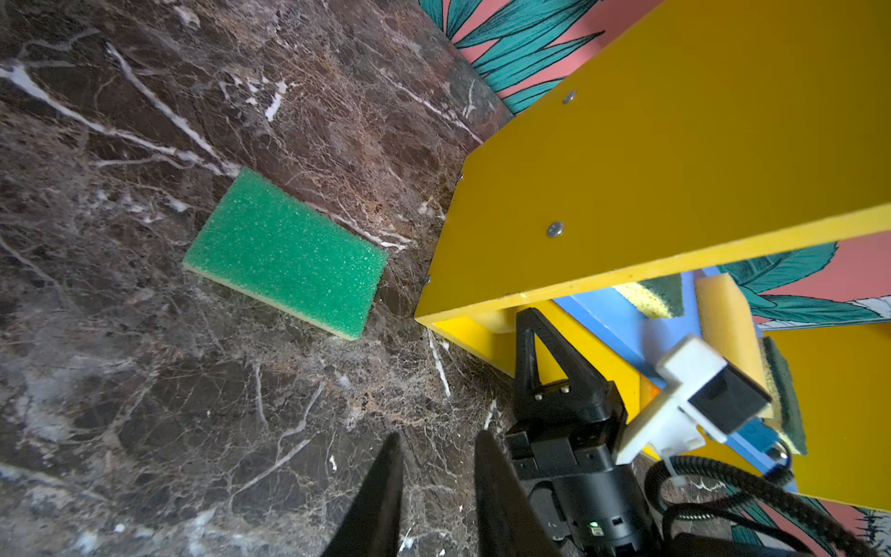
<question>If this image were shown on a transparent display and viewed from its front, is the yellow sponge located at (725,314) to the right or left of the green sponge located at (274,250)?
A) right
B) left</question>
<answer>A)</answer>
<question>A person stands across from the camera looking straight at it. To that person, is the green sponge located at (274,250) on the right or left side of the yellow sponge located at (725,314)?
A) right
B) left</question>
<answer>A)</answer>
